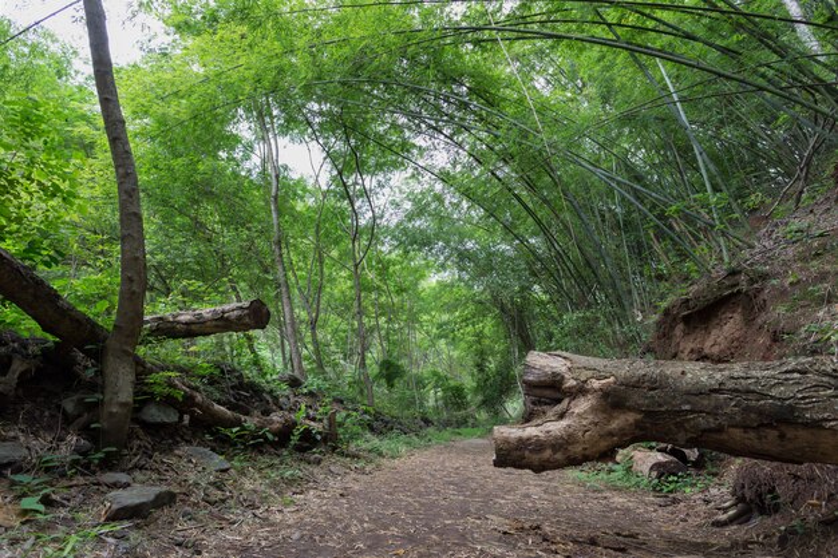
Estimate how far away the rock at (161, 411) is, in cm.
319.2
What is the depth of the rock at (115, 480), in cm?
243.0
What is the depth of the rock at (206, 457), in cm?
321.3
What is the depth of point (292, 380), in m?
6.449
